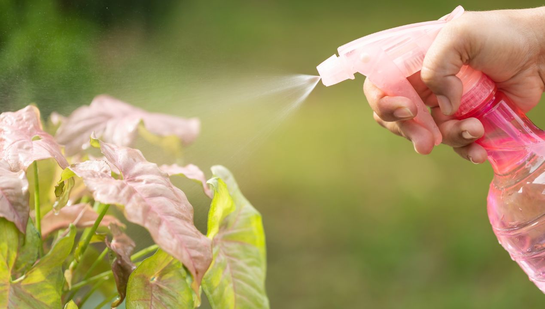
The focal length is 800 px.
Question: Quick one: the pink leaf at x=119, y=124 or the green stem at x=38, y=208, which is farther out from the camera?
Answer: pink leaf

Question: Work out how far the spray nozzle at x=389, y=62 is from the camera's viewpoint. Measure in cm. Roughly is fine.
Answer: 54

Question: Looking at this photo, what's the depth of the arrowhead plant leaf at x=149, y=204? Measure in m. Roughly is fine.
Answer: 0.44

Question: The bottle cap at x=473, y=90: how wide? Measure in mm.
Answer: 34

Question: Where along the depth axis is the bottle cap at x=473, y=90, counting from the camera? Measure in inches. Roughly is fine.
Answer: 22

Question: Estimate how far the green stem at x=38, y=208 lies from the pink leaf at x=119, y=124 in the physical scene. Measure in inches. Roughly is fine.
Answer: 5

